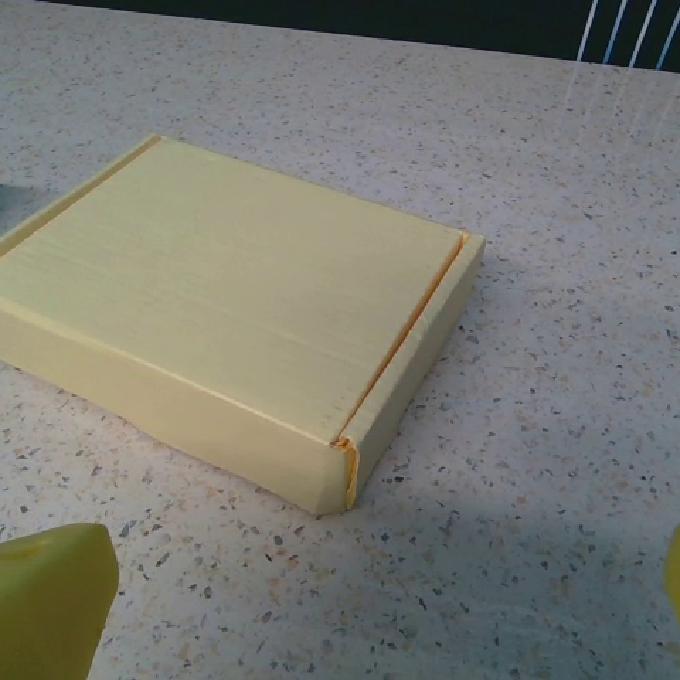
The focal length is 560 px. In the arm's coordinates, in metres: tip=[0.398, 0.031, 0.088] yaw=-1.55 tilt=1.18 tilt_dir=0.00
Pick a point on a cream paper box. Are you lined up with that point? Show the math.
Cream paper box: pixel (259, 315)
Where the gripper would land if it went straight down: (374, 658)
Error right in the picture ≈ -0.038 m
Error up in the picture ≈ 0.088 m
Picture right, in the arm's axes = (cos(yaw), sin(yaw)) = (cos(-1.55), sin(-1.55)) = (0.021, -1.000)
Picture up, in the arm's axes = (-sin(yaw), cos(yaw)) = (1.000, 0.021)
Move = error right × picture right + error up × picture up = -0.038 × (0.021, -1.000) + 0.088 × (1.000, 0.021) = (0.087, 0.040) m
Target = tip + move = (0.398, 0.031) + (0.087, 0.040) = (0.485, 0.071) m
Distance to move = √(0.087² + 0.040²) = 0.096 m
Lined up (within 0.02 m)? 0.096 ≥ 0.02, so no
